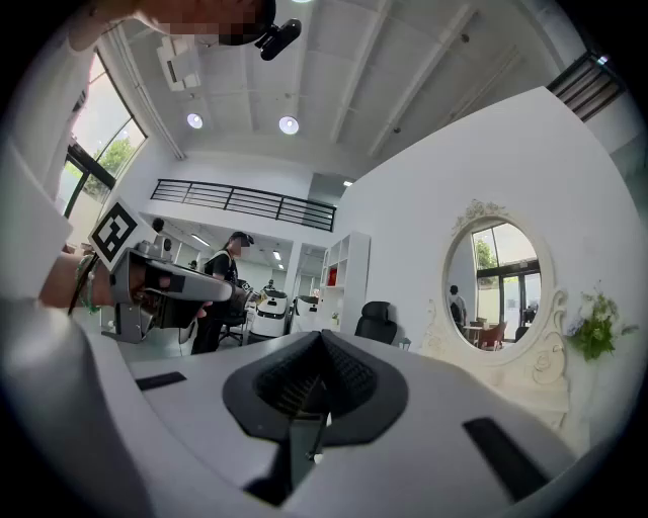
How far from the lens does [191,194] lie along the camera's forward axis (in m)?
3.85

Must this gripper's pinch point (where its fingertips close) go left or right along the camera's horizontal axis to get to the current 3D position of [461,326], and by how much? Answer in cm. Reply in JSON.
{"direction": "right", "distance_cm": 65.4}

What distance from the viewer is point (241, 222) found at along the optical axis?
3855 millimetres

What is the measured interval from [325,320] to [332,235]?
108.42 inches

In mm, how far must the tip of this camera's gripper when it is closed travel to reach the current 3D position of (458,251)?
893

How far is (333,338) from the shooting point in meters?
0.09

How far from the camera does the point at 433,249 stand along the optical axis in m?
0.86

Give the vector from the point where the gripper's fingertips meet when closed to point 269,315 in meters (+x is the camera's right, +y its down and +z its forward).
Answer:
(-1.024, 1.068, 2.562)

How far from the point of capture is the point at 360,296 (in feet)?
5.30

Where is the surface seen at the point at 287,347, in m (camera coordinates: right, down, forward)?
(-0.021, 0.052, 0.077)

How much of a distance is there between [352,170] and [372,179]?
3.19 metres

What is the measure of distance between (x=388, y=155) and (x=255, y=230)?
4.91 m

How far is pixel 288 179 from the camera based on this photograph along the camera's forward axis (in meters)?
4.75

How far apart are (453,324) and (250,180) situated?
221.43 inches

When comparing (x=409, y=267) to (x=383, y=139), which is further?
(x=383, y=139)

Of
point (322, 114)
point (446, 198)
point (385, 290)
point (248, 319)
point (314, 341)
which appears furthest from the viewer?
point (322, 114)

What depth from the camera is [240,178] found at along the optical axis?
14.240 feet

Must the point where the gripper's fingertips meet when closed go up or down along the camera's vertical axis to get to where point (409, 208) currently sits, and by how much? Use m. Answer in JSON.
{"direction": "up", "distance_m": 0.454}

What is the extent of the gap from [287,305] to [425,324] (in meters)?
2.78

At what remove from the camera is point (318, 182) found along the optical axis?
512.3 centimetres

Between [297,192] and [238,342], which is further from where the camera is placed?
[297,192]

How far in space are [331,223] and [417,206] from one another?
11.760 feet

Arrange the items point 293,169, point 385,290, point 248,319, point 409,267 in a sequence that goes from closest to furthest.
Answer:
point 409,267 < point 385,290 < point 248,319 < point 293,169

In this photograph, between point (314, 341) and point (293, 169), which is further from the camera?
point (293, 169)

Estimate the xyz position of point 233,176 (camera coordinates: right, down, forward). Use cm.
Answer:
(-302.7, -262.1, 429.4)

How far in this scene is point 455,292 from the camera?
62.4 centimetres

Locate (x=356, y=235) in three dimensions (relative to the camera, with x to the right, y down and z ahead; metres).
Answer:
(0.390, -0.247, 1.824)
